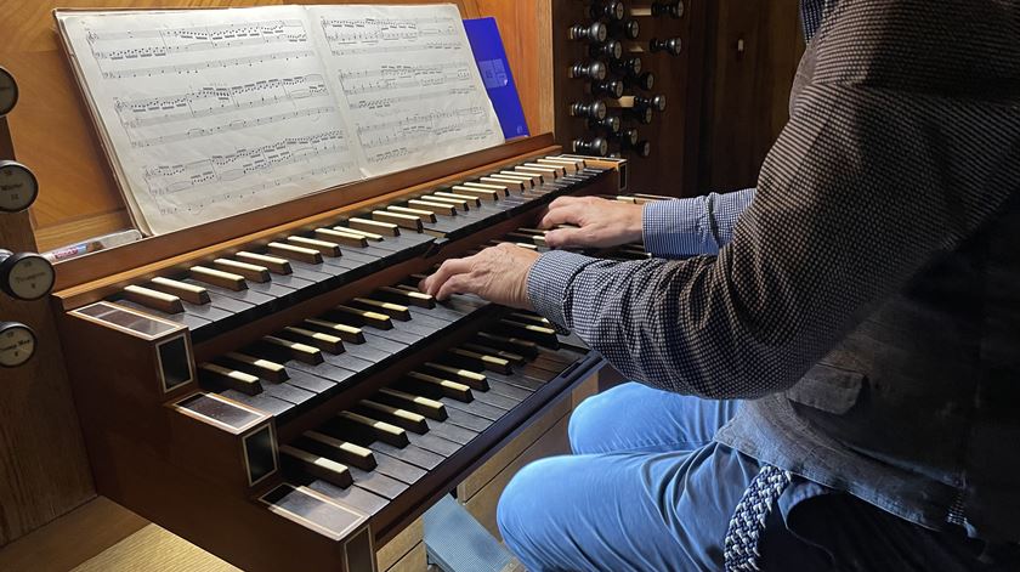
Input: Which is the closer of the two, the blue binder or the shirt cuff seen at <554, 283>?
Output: shirt cuff
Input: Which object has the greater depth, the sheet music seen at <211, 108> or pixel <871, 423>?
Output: sheet music seen at <211, 108>
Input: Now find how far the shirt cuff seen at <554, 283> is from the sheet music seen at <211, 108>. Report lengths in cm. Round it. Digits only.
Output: 46
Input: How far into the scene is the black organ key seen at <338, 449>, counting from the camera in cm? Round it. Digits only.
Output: 104
